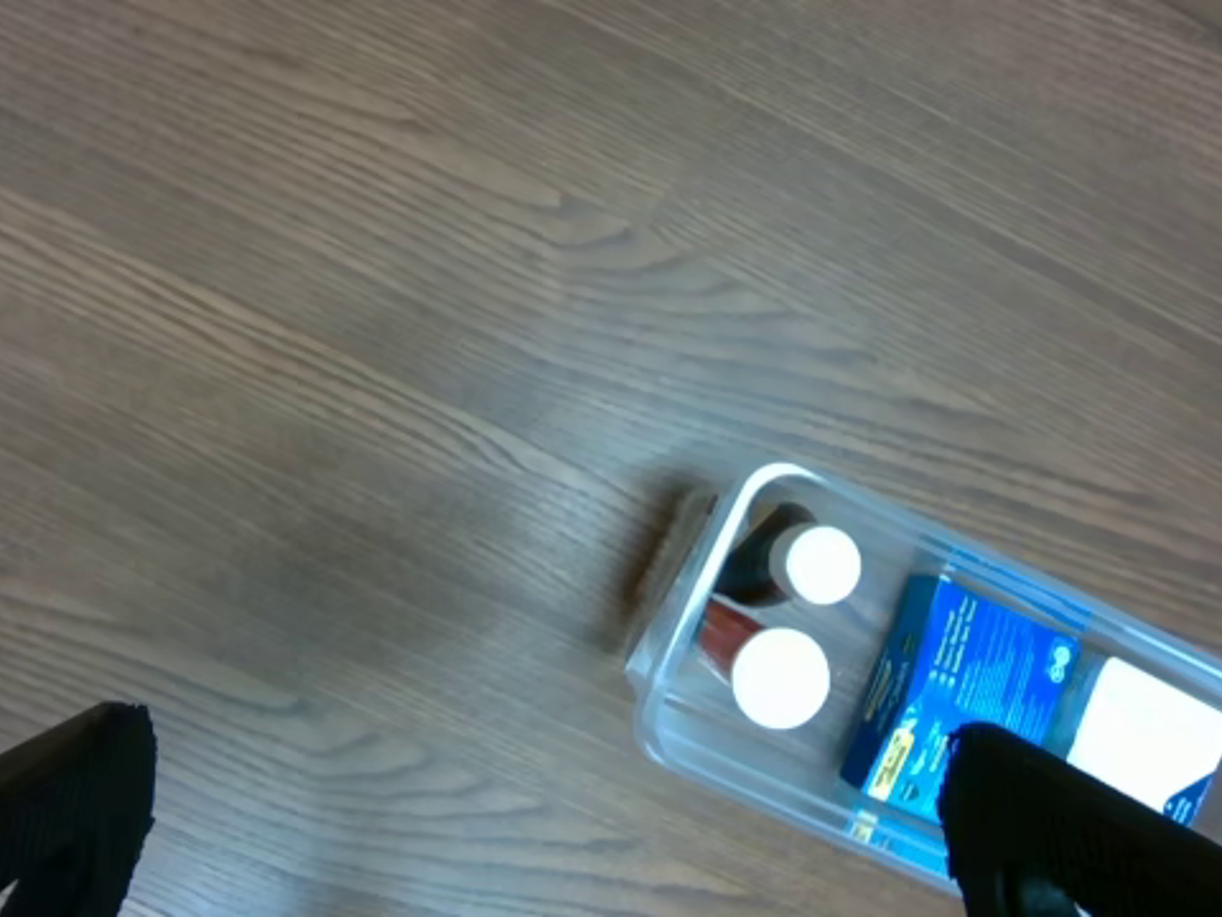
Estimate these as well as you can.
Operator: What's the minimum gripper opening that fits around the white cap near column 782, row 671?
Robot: approx. 3.4 cm
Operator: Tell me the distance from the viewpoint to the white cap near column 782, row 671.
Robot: approx. 28.3 cm
